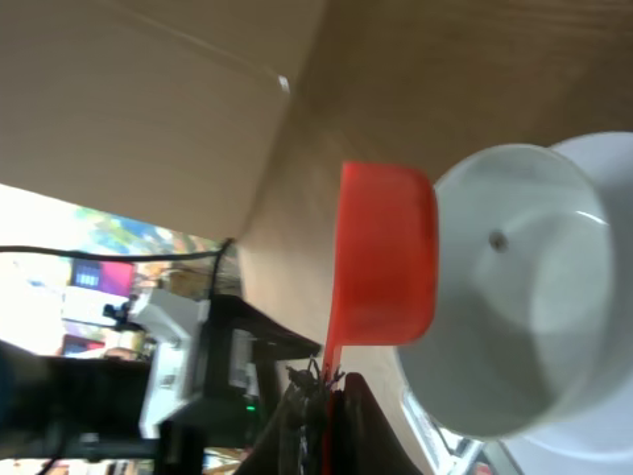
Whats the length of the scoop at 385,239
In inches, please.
2.1

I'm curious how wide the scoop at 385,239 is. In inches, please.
1.1

